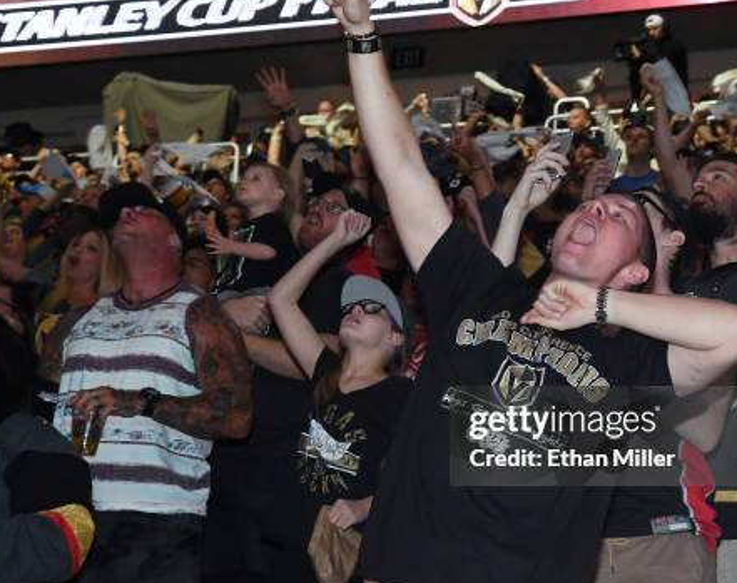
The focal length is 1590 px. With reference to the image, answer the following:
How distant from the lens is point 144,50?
1844 cm

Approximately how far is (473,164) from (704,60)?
36.3 ft

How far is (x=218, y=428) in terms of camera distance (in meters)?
5.17

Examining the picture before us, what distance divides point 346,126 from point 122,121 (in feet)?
10.0

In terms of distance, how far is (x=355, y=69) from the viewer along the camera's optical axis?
3.62 meters

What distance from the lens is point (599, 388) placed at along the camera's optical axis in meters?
3.33

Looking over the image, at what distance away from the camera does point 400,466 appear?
3.35 m

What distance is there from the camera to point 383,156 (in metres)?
3.58

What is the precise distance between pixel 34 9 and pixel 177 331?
14.7 m

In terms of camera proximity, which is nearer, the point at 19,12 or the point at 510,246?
the point at 510,246

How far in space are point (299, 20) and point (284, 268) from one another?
37.3 feet

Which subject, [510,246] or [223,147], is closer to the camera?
[510,246]

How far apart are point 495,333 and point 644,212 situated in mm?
590

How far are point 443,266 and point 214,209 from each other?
5055 millimetres

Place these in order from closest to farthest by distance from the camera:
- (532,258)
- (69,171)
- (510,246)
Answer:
(510,246)
(532,258)
(69,171)

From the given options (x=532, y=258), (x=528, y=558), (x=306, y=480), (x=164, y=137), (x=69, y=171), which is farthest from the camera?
(x=164, y=137)

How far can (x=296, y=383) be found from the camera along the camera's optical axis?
5.96 m

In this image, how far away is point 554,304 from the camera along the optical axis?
3.18 m

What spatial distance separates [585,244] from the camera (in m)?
3.59

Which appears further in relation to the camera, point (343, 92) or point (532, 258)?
point (343, 92)

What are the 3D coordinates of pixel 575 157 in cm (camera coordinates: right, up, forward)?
(120, 77, 922)

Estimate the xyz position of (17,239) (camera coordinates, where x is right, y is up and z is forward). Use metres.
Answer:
(-1.89, 0.28, 8.57)

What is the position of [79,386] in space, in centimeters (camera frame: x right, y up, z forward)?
(-97, -32, 530)
